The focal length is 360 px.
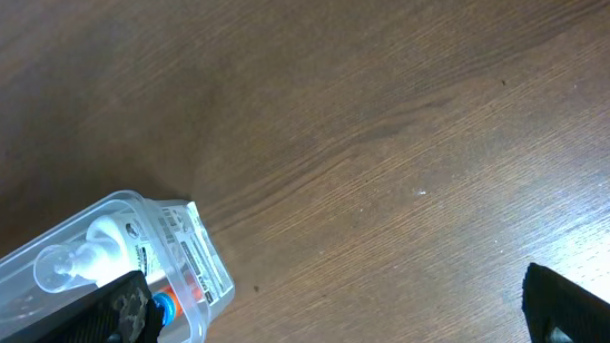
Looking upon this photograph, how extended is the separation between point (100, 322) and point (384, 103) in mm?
299

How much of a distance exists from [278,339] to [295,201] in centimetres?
13.4

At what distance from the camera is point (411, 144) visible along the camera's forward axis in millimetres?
330

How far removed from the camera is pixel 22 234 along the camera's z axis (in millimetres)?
410

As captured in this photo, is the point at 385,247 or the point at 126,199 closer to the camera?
the point at 126,199

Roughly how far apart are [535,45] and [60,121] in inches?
19.16

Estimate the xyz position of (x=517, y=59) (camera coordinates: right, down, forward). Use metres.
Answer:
(0.192, -0.101, 0.312)

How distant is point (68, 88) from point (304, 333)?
0.359 meters

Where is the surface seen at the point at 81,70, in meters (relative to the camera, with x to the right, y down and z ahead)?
(-0.242, -0.110, 0.398)

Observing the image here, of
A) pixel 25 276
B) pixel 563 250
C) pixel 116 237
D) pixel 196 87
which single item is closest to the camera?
pixel 116 237

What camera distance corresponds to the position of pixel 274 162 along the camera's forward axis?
1.166 feet

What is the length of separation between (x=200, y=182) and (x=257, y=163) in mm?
62

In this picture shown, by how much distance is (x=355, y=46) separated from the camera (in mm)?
340

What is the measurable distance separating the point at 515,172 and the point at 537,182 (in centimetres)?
2.0

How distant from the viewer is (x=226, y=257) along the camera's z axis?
1.197 ft

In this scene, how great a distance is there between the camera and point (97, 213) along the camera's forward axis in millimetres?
274

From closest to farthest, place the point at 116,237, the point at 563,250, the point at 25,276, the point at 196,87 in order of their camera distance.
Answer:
the point at 116,237 < the point at 563,250 < the point at 196,87 < the point at 25,276

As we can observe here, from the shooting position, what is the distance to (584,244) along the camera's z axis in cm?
30.2

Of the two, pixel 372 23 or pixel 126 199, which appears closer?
pixel 126 199

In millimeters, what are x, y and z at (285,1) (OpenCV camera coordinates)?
(-19, -169, 354)

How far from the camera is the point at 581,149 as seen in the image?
30.2cm

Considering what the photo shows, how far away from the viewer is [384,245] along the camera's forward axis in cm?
33.5
